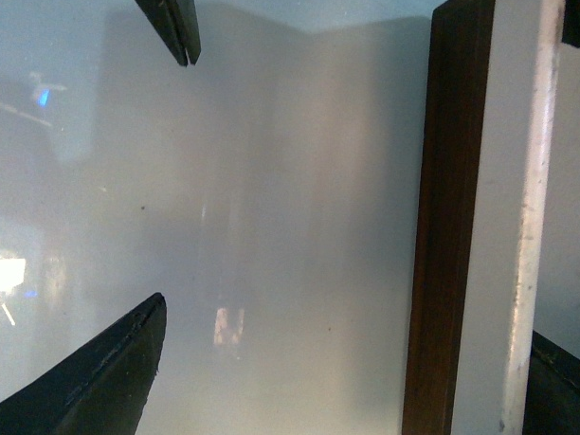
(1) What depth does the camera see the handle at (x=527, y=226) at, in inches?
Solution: 2.8 in
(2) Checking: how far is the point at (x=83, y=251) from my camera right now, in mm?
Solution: 195 mm
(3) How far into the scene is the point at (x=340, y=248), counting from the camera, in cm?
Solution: 25.3 cm
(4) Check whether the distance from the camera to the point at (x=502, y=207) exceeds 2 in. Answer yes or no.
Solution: yes
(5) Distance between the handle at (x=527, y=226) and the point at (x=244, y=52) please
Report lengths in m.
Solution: 0.200 m
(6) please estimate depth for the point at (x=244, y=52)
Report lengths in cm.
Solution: 22.8 cm
